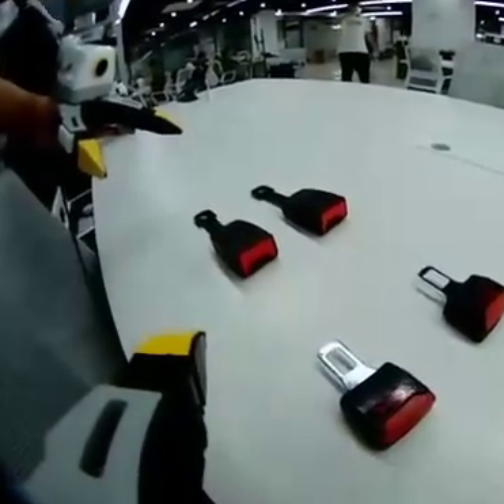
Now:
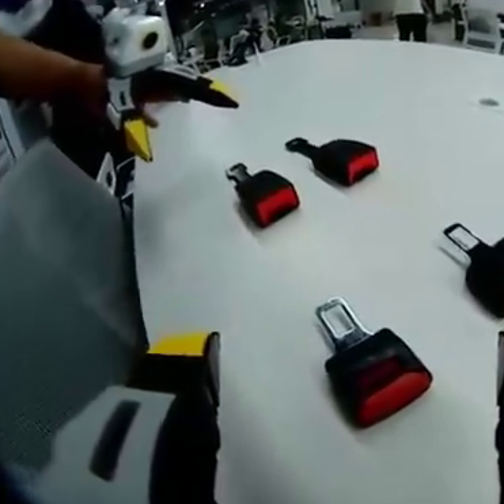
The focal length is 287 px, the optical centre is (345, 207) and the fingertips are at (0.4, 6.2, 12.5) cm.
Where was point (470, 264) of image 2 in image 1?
[446, 300]
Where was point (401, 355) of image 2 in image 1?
[406, 381]
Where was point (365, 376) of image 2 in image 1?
[379, 403]
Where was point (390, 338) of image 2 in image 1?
[393, 370]
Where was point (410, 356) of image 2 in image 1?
[414, 381]
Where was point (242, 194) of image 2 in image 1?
[218, 244]
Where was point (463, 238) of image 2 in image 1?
[436, 278]
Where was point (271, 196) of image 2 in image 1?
[251, 247]
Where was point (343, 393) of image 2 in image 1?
[358, 423]
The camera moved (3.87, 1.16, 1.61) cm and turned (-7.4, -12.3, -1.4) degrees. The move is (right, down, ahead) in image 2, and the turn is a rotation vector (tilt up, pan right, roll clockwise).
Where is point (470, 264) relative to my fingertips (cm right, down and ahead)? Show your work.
Same point in image 1: (446, 300)
Lens distortion: noticeable, but triangulation still works here
With the camera's turn undone = (446, 300) rotated by (7.4, 12.3, 1.4) degrees = (515, 271)
Disparity in x = 515 - 470 = 45 px
Pixels from centre = 515 - 345 = 170 px
Depth = (focal length * move right - pixels from centre * move ahead) / disparity = (287 * 3.87 - 170 * 1.61) / 45 = (1110.69 - 273.7) / 45 = 836.99 / 45 = 18.6 cm
Right of the camera ≈ 8.8 cm
Down from the camera ≈ 4.0 cm
From the fingertips = (right, down, depth) - fingertips = (8.8, 4.0, 18.6) - (0.4, 6.2, 12.5) = (8.4, -2.2, 6.1) cm
Between the fingers? no
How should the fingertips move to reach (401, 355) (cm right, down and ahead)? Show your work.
Same point in image 1: (406, 381)
Lens distortion: noticeable, but triangulation still works here
With the camera's turn undone = (406, 381) rotated by (7.4, 12.3, 1.4) degrees = (464, 345)
Disparity in x = 464 - 401 = 63 px
Pixels from centre = 464 - 345 = 119 px
Depth = (focal length * move right - pixels from centre * move ahead) / disparity = (287 * 3.87 - 119 * 1.61) / 63 = (1110.69 - 191.59) / 63 = 919.1 / 63 = 14.6 cm
Right of the camera ≈ 3.2 cm
Down from the camera ≈ 8.4 cm
From the fingertips = (right, down, depth) - fingertips = (3.2, 8.4, 14.6) - (0.4, 6.2, 12.5) = (2.8, 2.2, 2.1) cm
Between the fingers? no
